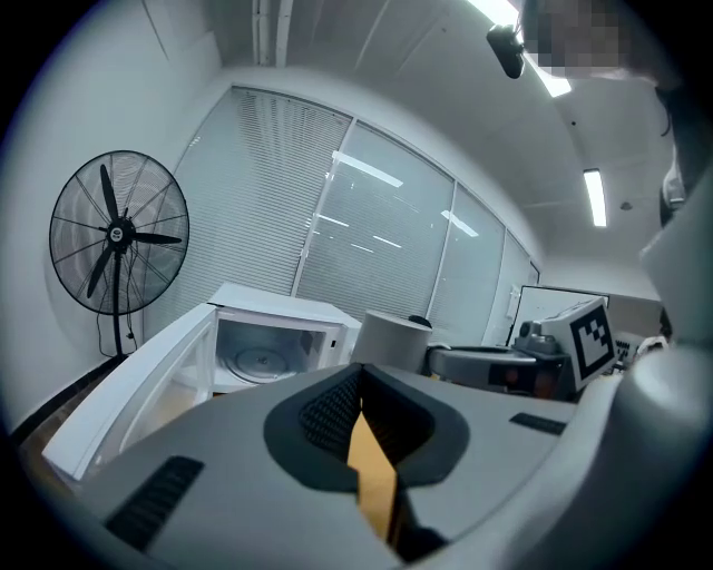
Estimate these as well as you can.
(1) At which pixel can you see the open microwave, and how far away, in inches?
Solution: (273, 346), 23 in
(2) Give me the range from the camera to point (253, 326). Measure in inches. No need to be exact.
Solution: 22 in
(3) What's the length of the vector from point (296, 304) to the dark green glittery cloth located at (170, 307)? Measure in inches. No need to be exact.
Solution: not in view
